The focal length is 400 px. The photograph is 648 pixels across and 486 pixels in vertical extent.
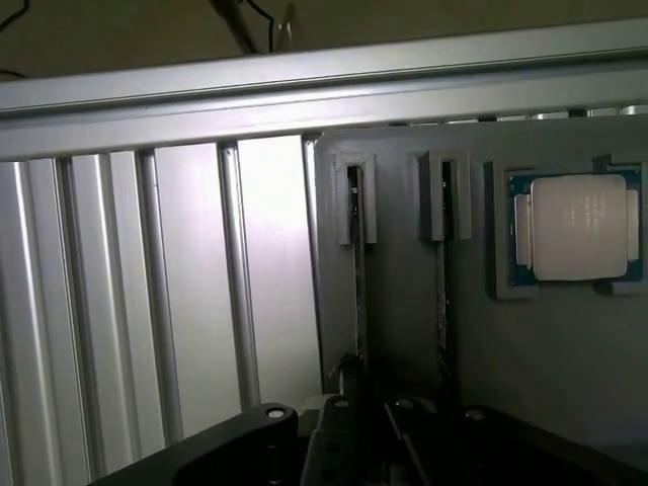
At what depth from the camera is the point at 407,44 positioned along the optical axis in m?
0.178

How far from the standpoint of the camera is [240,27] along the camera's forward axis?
16.86 inches

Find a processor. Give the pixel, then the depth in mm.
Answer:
[577,228], 158 mm

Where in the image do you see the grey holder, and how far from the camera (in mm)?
(405, 333), 175 mm

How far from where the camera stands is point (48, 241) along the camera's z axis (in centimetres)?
18.9

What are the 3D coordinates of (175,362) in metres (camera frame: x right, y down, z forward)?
(-0.071, 0.055, 0.189)

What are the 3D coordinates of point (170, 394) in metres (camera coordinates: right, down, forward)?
(-0.074, 0.071, 0.192)

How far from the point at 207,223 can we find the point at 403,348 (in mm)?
106

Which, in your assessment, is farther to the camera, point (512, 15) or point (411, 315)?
point (512, 15)

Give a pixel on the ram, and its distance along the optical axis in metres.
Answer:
[357, 272], 0.163 metres

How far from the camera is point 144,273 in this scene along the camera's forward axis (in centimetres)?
18.8

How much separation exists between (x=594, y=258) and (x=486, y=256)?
41 millimetres

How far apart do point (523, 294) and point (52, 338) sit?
21.8cm

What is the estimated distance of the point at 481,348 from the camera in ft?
0.572

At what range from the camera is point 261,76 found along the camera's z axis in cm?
18.1

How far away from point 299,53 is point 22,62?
48.76 inches

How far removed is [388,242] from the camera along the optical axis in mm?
173

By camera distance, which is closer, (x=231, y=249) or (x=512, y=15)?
(x=231, y=249)

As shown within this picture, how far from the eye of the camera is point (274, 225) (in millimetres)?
184
